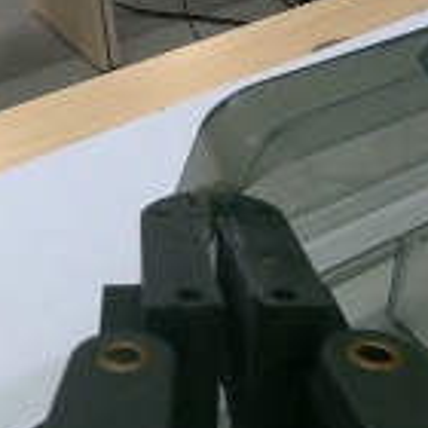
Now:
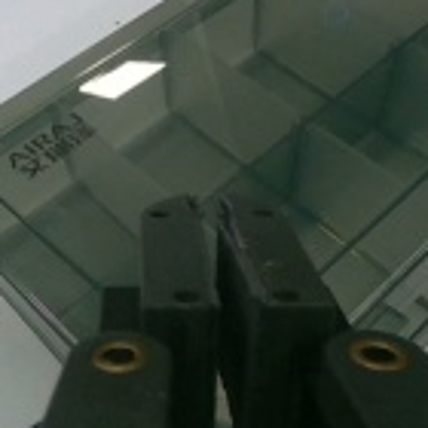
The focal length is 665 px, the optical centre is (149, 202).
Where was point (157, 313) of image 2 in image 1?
on the gripper
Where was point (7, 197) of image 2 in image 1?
hidden
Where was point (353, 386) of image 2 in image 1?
on the gripper
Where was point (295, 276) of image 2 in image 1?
on the gripper
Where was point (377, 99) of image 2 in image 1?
out of view
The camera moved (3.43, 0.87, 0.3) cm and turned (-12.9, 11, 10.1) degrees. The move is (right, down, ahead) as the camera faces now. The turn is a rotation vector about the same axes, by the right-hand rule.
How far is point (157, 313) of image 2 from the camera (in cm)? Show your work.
Same point in image 1: it moves with the camera, so can't triangulate
Depth by eye ~ 7.5 cm
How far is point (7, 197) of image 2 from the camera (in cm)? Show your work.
Same point in image 1: hidden, so can't triangulate
Depth by eye ~ 20.4 cm
